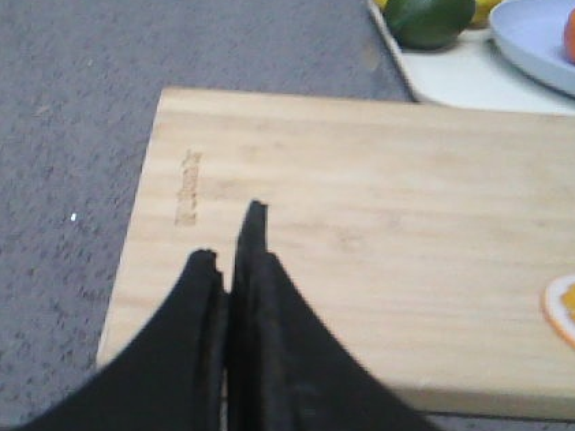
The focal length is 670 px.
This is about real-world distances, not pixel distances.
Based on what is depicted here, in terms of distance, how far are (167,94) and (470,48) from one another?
0.309m

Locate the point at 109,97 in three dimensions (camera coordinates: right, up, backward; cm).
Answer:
(-12.4, 8.2, -45.7)

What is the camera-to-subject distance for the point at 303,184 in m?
0.362

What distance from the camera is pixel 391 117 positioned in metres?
0.437

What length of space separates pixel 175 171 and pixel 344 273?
11.2cm

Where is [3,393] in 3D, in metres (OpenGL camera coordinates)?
(-0.106, -0.066, -0.253)

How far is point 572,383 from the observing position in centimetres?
27.1

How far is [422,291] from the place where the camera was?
304 mm

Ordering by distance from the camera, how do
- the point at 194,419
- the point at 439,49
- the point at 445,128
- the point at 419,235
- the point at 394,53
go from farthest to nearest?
the point at 439,49 > the point at 394,53 > the point at 445,128 > the point at 419,235 > the point at 194,419

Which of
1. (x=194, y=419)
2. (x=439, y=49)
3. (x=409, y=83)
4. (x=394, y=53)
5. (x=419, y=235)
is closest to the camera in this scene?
(x=194, y=419)

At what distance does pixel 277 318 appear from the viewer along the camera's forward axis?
0.096 meters

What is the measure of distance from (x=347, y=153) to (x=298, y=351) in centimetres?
31.3

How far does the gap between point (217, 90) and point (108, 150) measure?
0.115 m

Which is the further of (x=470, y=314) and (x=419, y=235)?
(x=419, y=235)

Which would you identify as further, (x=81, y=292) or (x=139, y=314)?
(x=81, y=292)

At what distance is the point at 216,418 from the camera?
0.284 feet

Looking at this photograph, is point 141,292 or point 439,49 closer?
point 141,292

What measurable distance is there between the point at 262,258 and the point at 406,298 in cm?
19.3

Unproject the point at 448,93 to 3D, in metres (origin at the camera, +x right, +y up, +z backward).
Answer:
(0.123, 0.094, -0.518)

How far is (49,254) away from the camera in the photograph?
317 millimetres

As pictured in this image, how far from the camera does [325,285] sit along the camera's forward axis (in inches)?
11.77

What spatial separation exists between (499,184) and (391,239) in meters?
0.090

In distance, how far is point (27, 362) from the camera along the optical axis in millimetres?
266
